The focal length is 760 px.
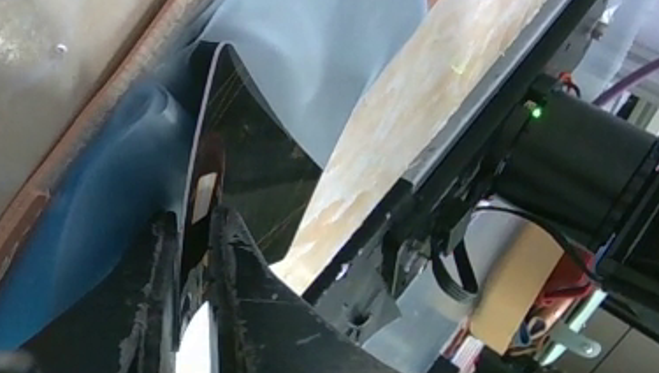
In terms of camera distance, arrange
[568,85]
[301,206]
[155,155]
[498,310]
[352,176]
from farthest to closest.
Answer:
[498,310]
[568,85]
[352,176]
[301,206]
[155,155]

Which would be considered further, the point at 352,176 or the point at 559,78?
the point at 559,78

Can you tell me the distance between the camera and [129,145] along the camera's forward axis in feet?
0.394

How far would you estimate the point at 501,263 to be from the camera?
0.772 metres

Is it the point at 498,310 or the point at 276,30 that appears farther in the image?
the point at 498,310

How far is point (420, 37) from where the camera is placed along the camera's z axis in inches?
9.40

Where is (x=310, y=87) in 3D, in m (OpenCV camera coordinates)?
(-0.005, -0.022, 0.166)

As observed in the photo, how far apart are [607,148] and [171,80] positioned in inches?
11.38

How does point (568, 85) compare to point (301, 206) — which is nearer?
point (301, 206)

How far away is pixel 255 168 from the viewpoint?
0.158 meters

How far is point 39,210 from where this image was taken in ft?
0.377

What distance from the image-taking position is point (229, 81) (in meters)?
0.131

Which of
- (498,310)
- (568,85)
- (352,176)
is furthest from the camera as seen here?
(498,310)

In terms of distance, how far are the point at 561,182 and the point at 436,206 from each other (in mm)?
64

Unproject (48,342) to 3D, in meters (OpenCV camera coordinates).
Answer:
(-0.031, 0.017, 0.080)

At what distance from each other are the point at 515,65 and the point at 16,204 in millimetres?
302

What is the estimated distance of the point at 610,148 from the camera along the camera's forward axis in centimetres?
37.1

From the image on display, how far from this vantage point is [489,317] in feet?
2.643

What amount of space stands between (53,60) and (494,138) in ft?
0.958

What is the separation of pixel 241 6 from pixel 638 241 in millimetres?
270

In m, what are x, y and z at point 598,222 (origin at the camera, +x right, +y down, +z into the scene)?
(0.118, 0.015, 0.371)

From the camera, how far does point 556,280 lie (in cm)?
75.1
